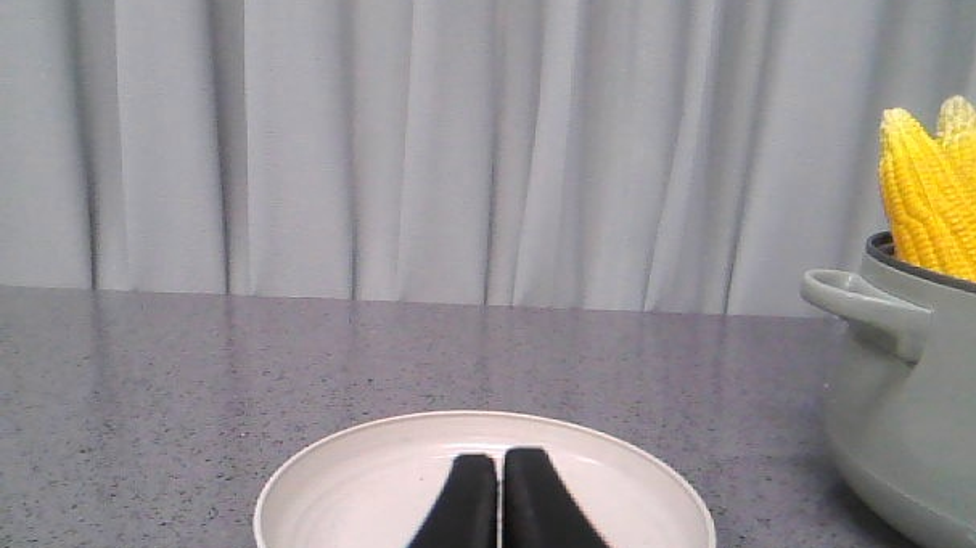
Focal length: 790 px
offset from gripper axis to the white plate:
left: 7.0 centimetres, down: 15.4 centimetres
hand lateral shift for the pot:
right: 18.9 centimetres
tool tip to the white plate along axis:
20.9 centimetres
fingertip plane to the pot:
20.4 centimetres
